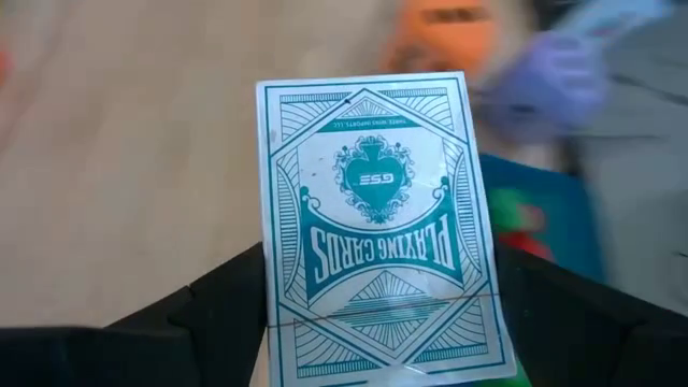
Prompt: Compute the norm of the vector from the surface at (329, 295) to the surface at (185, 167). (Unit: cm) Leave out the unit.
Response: 20.8

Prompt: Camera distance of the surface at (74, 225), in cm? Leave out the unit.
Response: 22.3

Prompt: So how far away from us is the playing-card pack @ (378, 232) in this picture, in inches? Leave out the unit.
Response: 3.8

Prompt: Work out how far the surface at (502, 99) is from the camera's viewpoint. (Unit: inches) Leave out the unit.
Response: 13.4

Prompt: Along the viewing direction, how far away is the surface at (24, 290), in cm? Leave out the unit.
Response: 20.3

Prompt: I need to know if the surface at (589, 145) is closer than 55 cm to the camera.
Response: Yes

